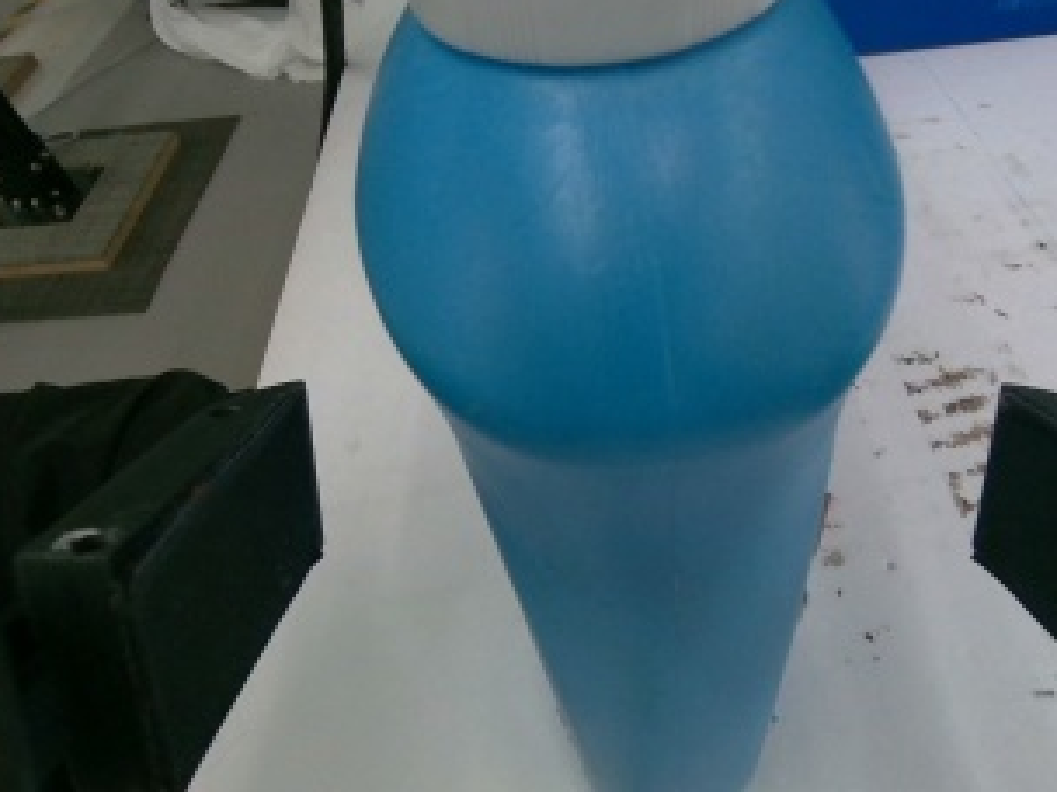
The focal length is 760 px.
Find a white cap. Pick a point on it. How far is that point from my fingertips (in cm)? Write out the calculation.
Where the fingertips would meet: pixel (635, 418), depth ≈ 11.2 cm
White cap: pixel (554, 12), depth ≈ 5.2 cm
Forward = object depth − fingertip depth = 5.2 − 11.2 = -6.0 cm
Right of the fingertips ≈ -1.0 cm
Down from the fingertips ≈ -3.2 cm
Straight-line distance = √(forward² + right² + down²) = √((-6.0)² + (-1.0)² + (-3.2)²) = 6.9 cm
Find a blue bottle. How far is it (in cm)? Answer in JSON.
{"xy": [631, 227], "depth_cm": 5.5}
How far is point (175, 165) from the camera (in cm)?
158.0
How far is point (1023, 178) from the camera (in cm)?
30.4
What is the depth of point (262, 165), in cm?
154.9
